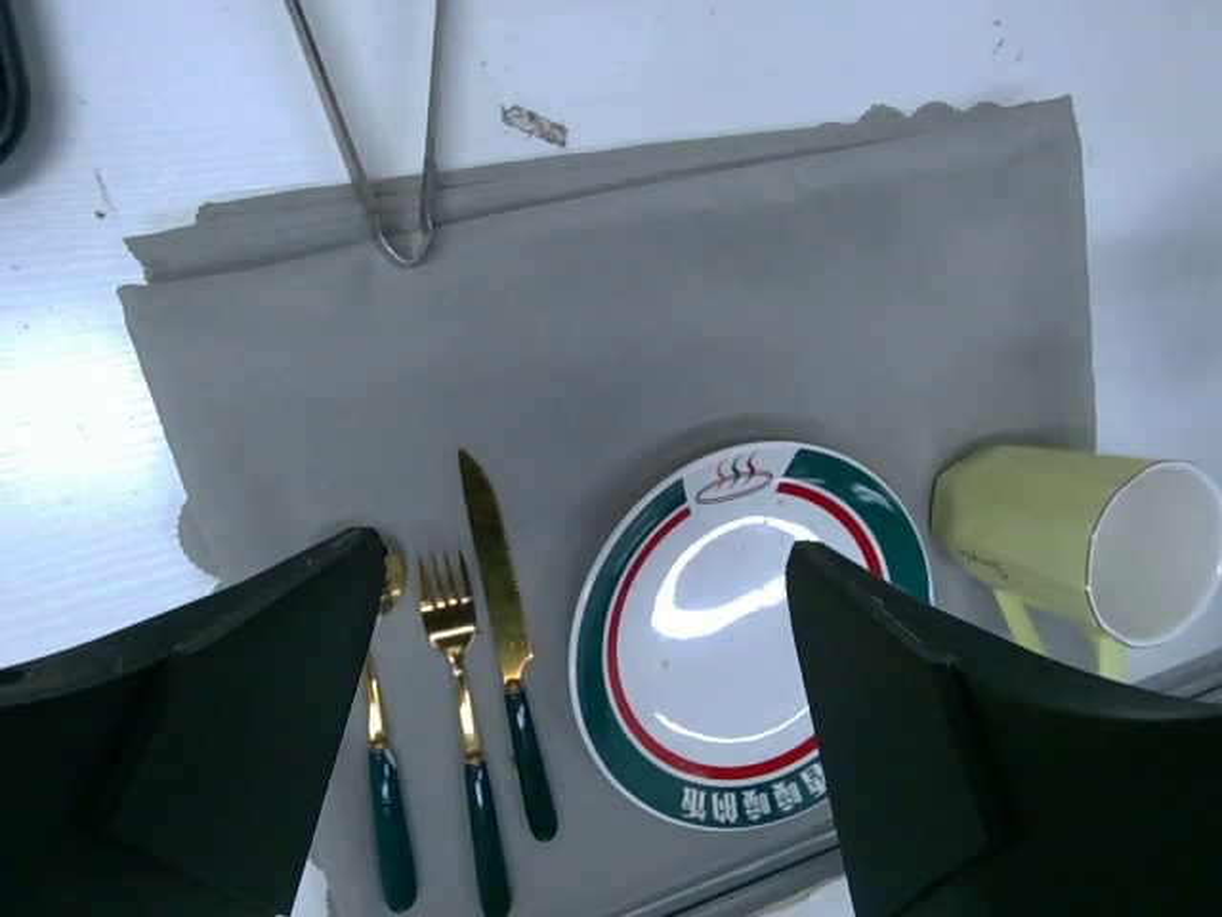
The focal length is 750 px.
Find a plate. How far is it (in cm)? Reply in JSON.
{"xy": [684, 679], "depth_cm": 37.7}
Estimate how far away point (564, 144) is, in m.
0.334
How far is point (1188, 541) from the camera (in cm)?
33.6
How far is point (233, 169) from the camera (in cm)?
29.7
